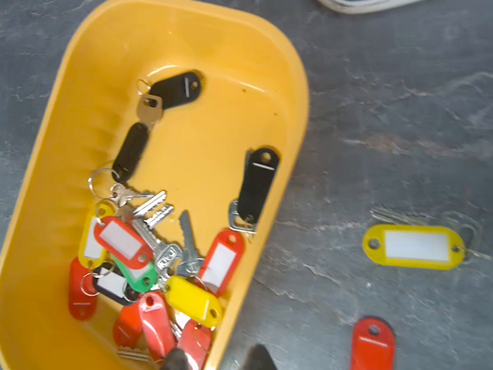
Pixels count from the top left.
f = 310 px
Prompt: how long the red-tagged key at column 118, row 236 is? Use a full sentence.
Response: Lengthwise, the red-tagged key at column 118, row 236 comes in at around 47 millimetres.

